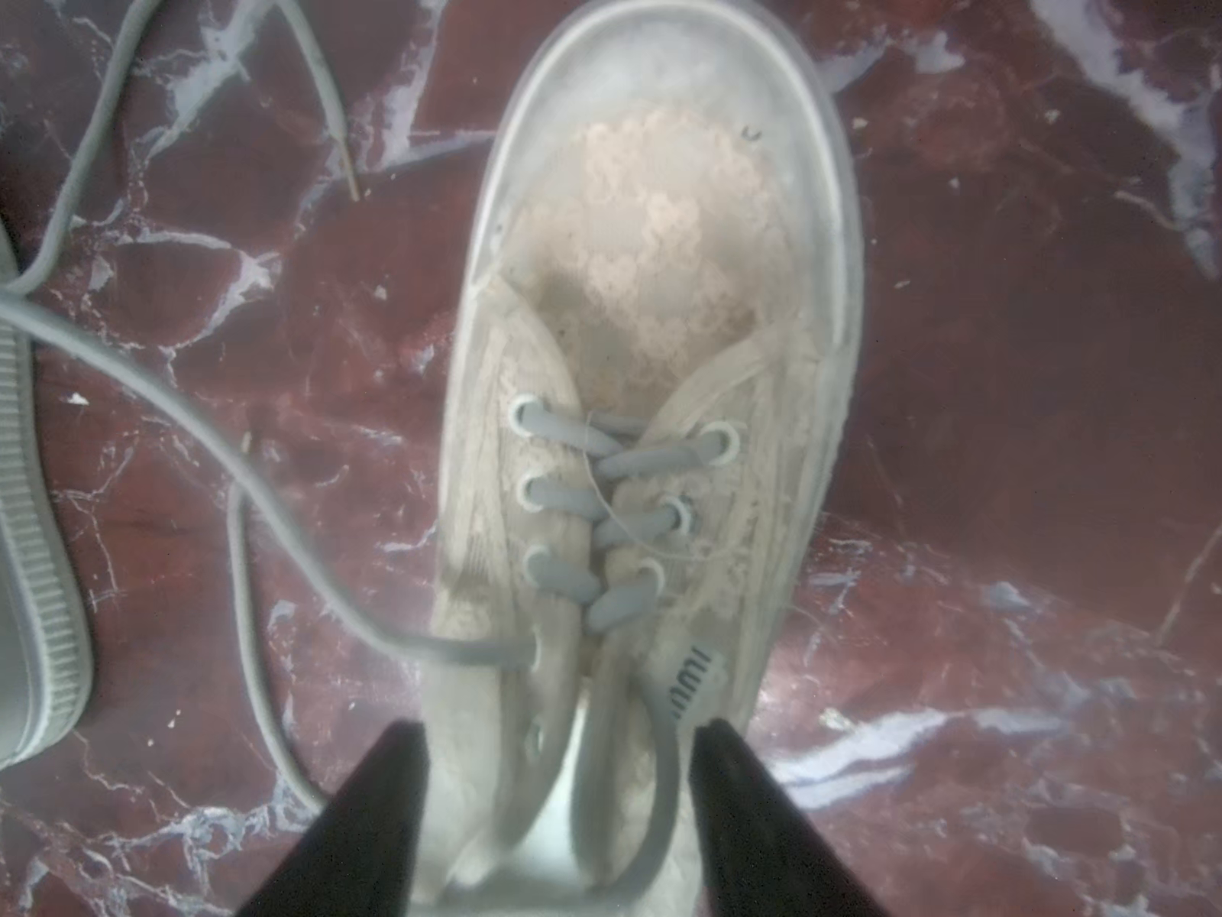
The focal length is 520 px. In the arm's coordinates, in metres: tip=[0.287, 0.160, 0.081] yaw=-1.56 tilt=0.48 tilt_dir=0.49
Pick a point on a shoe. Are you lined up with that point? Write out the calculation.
Shoe: at (662, 294)
Going straight down, the gripper lands at: (558, 745)
Offset right in the picture: about 0.016 m
Offset up in the picture: about 0.085 m
Picture right, in the arm's axes = (cos(yaw), sin(yaw)) = (cos(-1.56), sin(-1.56)) = (0.011, -1.000)
Picture up, in the arm's axes = (-sin(yaw), cos(yaw)) = (1.000, 0.011)
Move = offset right * picture right + offset up * picture up = 0.016 * (0.011, -1.000) + 0.085 * (1.000, 0.011) = (0.085, -0.015) m
New position = tip + move = (0.287, 0.160) + (0.085, -0.015) = (0.372, 0.145) m
Distance to move = sqrt(0.085^2 + (-0.015)^2) = 0.086 m
Lined up (within 0.02 m)? 0.086 >= 0.02, so no
